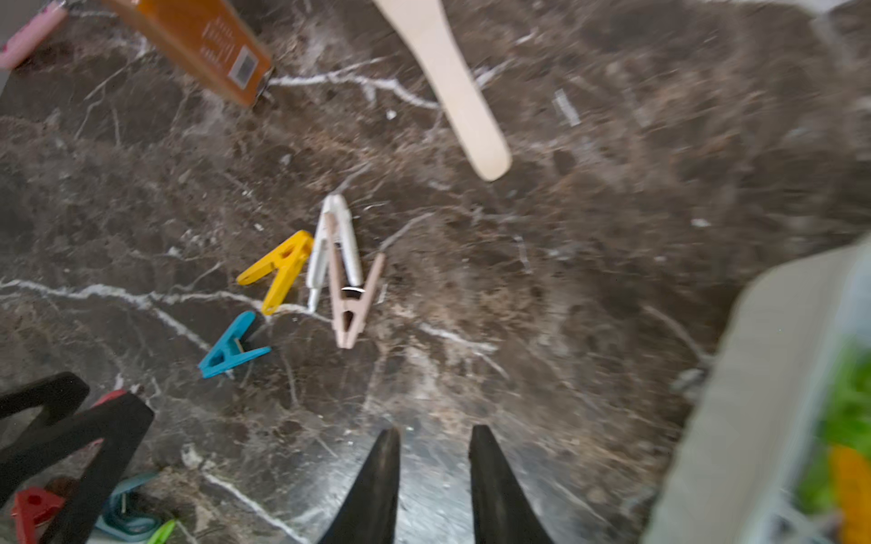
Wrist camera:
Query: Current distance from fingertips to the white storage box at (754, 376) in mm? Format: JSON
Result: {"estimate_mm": 146}
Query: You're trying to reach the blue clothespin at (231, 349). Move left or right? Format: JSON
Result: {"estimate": "left"}
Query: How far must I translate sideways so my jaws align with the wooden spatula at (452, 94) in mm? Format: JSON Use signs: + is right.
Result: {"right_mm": 11}
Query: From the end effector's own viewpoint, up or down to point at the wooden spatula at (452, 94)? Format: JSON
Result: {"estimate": "up"}
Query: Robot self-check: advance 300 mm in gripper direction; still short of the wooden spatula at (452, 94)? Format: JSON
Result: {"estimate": false}
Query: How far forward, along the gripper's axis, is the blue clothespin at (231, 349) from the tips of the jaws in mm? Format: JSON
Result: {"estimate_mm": 95}
